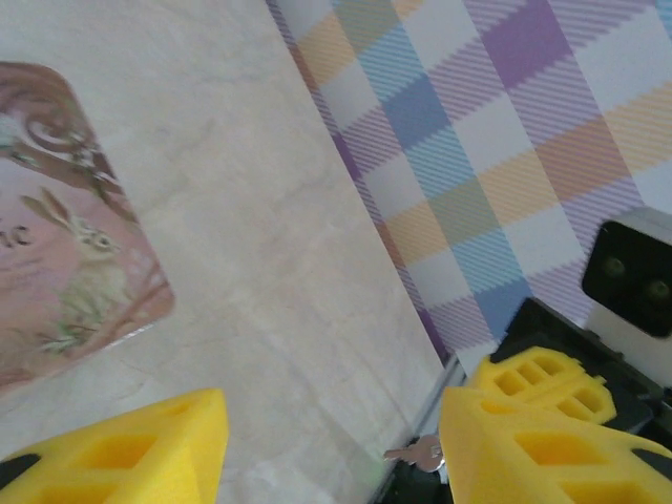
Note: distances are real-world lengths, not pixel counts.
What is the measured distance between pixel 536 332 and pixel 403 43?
56.6 cm

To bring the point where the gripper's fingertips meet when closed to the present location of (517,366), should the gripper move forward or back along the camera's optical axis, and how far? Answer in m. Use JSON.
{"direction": "forward", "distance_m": 0.081}

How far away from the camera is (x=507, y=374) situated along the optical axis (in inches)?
6.73

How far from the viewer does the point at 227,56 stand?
54.4cm

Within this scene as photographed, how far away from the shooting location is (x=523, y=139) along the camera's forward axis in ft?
1.934

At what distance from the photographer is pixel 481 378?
0.169 meters

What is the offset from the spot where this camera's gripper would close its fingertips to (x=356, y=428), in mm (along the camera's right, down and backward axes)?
(30, 169, -384)

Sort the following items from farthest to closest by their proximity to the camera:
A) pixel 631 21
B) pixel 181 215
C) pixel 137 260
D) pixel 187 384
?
pixel 631 21
pixel 181 215
pixel 187 384
pixel 137 260

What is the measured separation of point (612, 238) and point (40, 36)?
453mm

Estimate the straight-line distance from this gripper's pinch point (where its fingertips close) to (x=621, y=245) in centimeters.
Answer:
15.0

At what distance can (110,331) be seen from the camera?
23.2cm

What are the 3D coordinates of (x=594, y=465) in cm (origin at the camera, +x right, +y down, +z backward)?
(3.9, 3.1, -6.0)

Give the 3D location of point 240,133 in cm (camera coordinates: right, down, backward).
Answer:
(-11.0, -14.8, -50.9)

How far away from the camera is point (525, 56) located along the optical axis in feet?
1.838

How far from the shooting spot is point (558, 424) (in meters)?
0.071

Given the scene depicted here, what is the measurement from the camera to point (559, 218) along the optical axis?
59.2 centimetres

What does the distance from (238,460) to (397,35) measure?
622 mm

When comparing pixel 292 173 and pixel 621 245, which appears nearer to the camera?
pixel 621 245

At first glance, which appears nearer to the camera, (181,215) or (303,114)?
(181,215)

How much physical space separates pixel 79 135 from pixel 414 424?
0.514 metres

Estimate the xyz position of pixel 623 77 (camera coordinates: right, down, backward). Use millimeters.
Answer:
(369, -222, -513)

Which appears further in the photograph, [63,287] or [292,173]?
[292,173]

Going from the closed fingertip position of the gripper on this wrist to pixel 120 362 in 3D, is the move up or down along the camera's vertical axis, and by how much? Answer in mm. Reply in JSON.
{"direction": "down", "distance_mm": 48}

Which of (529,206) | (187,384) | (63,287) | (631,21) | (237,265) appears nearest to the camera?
(63,287)

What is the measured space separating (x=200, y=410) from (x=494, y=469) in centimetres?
5.3

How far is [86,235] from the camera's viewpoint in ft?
0.793

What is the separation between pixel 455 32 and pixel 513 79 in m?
0.111
